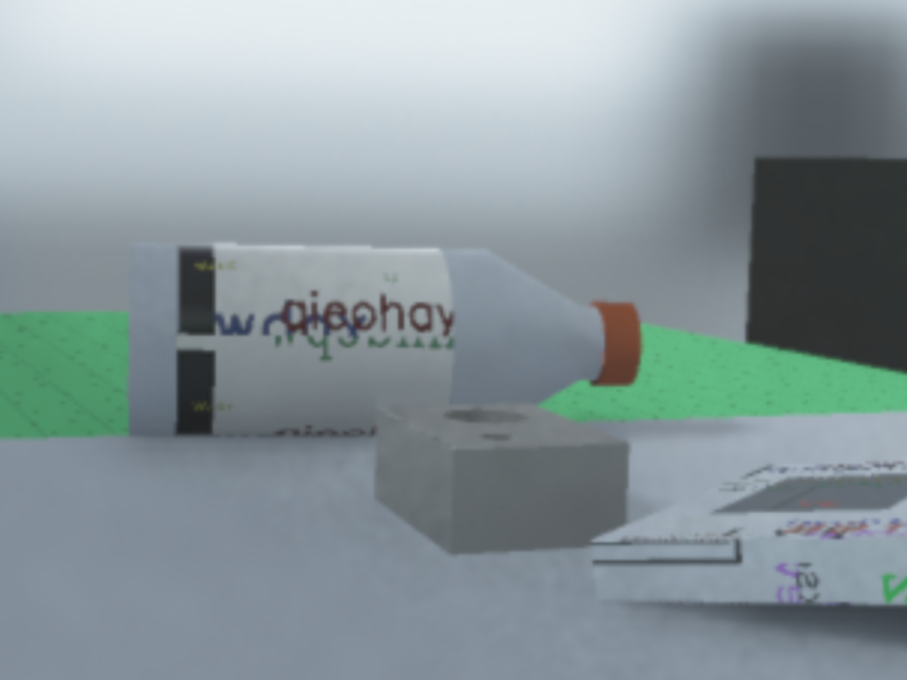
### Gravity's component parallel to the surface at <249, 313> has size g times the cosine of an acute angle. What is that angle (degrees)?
22

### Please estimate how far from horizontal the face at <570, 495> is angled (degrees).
90

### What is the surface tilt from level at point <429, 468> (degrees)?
90

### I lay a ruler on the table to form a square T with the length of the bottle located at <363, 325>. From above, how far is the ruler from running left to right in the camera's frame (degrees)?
79

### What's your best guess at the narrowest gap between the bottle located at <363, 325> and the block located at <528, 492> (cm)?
6.5

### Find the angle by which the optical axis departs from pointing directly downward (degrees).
84

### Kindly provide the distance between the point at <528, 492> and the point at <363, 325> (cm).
13.9

